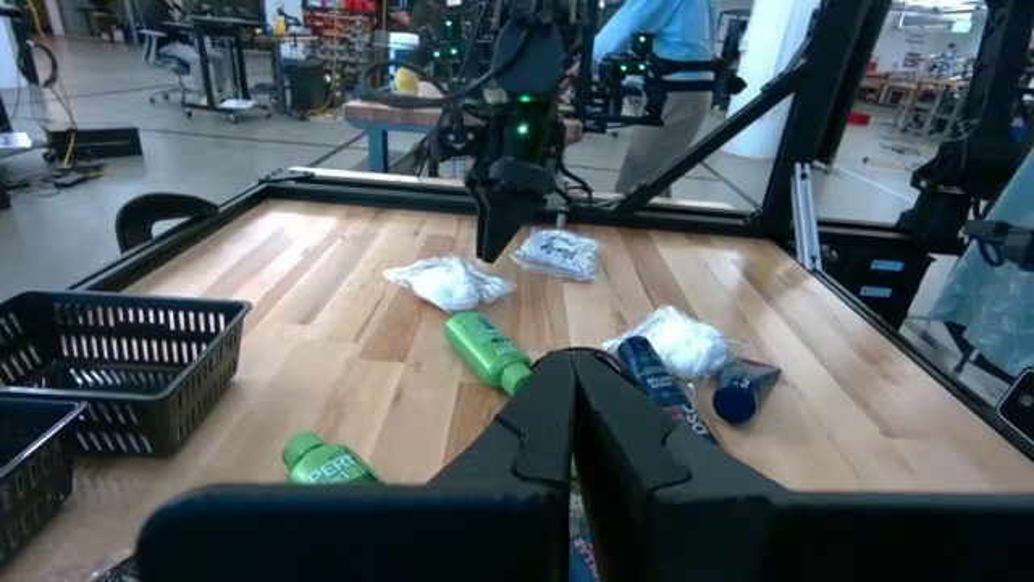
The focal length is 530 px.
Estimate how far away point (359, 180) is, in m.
0.81
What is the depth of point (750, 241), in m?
0.73
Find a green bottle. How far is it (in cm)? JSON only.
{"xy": [501, 362], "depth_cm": 37.8}
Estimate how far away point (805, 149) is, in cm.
69.7
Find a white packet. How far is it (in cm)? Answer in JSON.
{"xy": [446, 282], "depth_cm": 49.5}
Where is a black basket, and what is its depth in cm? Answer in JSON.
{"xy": [131, 354], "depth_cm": 37.1}
